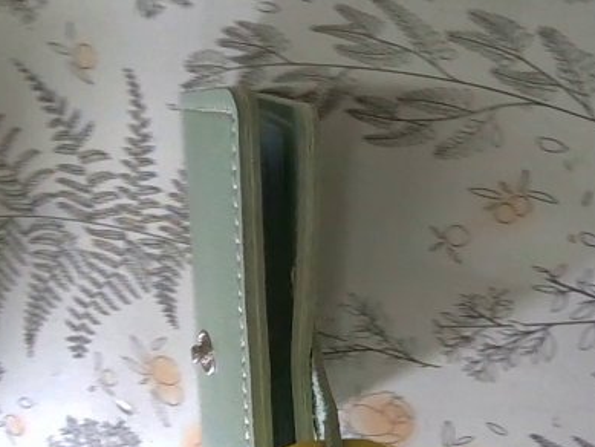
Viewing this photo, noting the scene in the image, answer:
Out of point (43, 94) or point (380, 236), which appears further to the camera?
point (43, 94)

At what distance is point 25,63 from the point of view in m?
0.191

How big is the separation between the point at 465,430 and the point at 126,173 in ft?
0.404

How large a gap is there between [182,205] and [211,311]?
0.037 metres

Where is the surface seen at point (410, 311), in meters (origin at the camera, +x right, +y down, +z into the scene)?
(0.030, 0.023, 0.156)

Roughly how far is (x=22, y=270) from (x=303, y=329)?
0.381 feet

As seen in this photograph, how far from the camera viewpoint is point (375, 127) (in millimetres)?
149

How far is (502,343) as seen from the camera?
14.7cm

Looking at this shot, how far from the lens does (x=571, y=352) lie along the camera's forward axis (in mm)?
140

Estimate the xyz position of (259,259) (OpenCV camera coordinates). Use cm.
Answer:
(-0.9, 0.8, 13.6)

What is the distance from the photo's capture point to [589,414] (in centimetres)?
14.2

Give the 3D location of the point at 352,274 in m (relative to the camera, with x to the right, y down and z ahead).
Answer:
(0.015, 0.014, 0.160)

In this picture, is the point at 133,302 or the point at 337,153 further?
the point at 133,302

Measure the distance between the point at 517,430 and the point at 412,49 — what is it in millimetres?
100

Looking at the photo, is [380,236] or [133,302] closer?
[380,236]

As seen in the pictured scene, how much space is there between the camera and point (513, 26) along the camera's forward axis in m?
0.132

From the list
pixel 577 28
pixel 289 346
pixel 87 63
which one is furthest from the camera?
pixel 87 63

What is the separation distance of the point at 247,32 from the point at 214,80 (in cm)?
1.6

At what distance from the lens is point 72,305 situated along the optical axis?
205mm

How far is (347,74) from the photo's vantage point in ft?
0.490

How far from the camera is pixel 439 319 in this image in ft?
0.500

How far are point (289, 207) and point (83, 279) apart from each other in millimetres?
89

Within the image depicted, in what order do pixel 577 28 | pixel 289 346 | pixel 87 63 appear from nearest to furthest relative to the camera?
pixel 577 28 < pixel 289 346 < pixel 87 63
